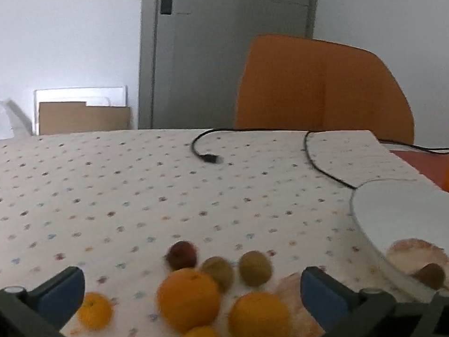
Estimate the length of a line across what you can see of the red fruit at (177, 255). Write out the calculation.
True size ≈ 2.5 cm
Endpoints: (165, 258), (197, 252)
Apparent size = √((197 - 165)² + (258 - 252)²) = 33 px
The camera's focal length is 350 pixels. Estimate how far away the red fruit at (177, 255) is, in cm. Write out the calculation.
Depth = focal length × true size / apparent size = 350 × 2.5 / 33 = 26.5 cm
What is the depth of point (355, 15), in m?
1.288
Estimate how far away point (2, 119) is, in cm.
137.3
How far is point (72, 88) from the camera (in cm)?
157.4
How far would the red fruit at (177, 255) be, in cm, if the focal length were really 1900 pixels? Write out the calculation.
Depth = focal length × true size / apparent size = 1900 × 2.5 / 33 = 143.9 cm
